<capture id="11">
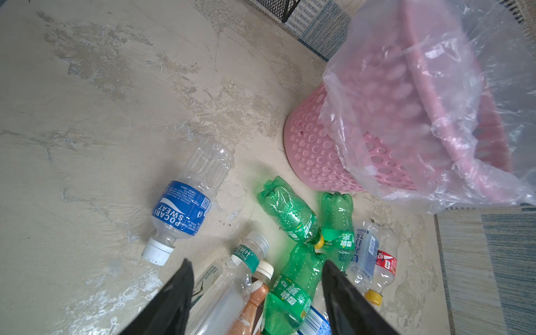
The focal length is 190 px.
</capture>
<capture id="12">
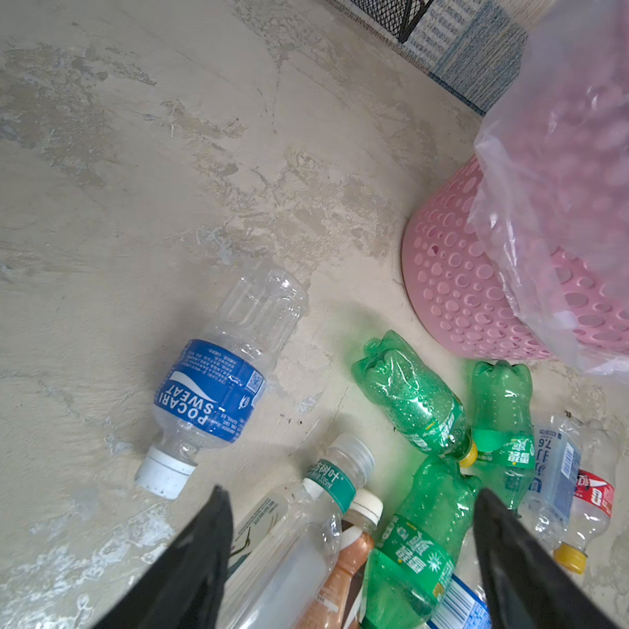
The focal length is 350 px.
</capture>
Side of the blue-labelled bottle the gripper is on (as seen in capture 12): right
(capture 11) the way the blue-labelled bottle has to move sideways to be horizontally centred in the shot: right.
